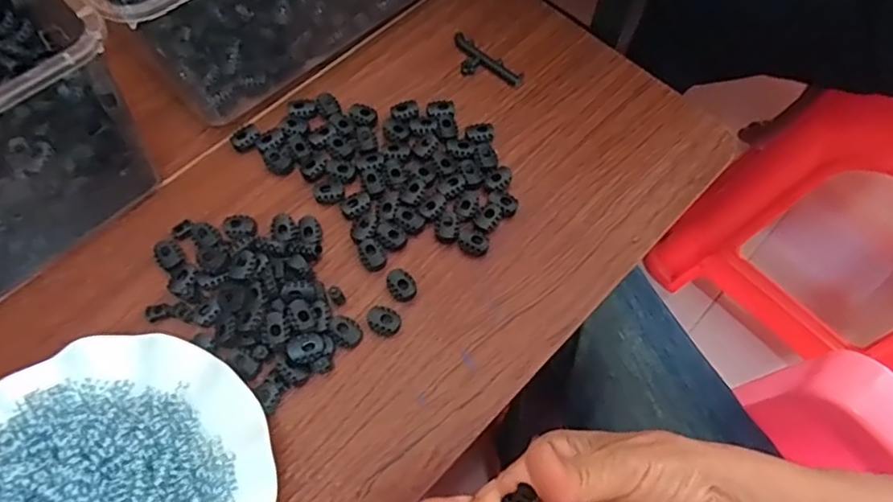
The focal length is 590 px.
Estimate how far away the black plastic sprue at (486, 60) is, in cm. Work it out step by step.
Opposite edges: (453, 37), (520, 84)
True size ≈ 6.7 cm
Size in the image = √((520 - 453)² + (84 - 37)²) = 82 px
Distance = focal length · true size / size in the image = 590 · 6.7 / 82 = 48.2 cm
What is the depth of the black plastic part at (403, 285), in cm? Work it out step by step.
Opposite edges: (401, 268), (401, 302)
True size ≈ 2.2 cm
Size in the image = 302 - 268 = 34 px
Distance = focal length · true size / size in the image = 590 · 2.2 / 34 = 38.2 cm
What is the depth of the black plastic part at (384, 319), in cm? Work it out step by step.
Opposite edges: (366, 321), (401, 321)
True size ≈ 2.3 cm
Size in the image = 401 - 366 = 35 px
Distance = focal length · true size / size in the image = 590 · 2.3 / 35 = 38.8 cm
